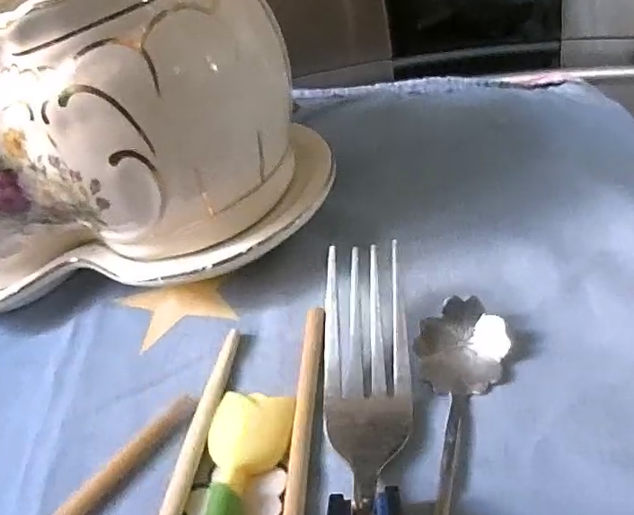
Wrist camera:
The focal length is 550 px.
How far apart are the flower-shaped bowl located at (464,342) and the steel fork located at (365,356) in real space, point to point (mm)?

28

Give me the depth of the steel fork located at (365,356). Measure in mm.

152

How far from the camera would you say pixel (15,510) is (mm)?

143

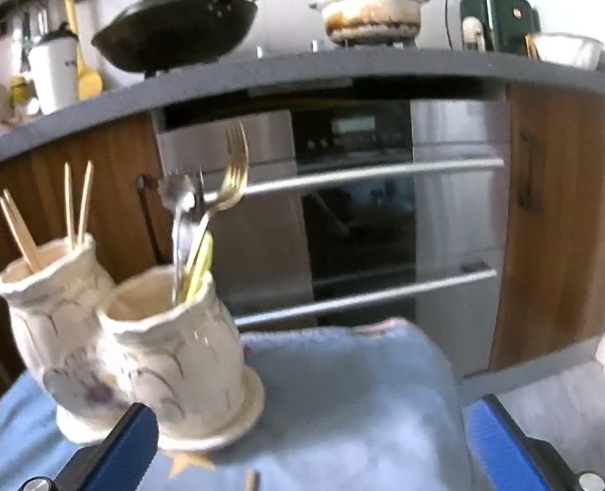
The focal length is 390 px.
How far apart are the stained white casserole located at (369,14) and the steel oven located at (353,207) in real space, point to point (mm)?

440

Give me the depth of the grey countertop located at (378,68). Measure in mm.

529

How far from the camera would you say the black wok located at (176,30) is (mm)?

633

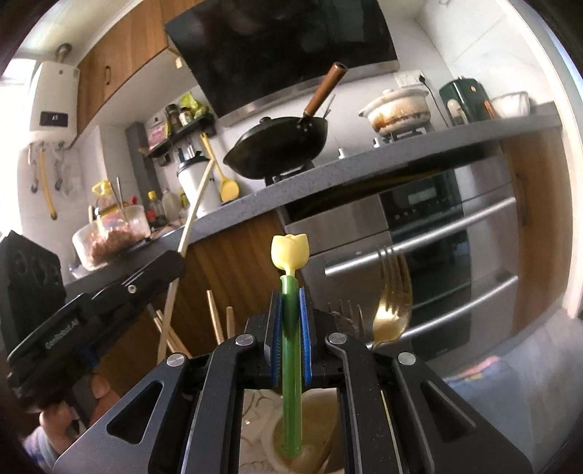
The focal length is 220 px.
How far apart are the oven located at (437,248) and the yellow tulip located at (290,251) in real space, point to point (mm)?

417

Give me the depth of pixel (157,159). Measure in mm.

1016

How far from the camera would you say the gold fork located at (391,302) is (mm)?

121

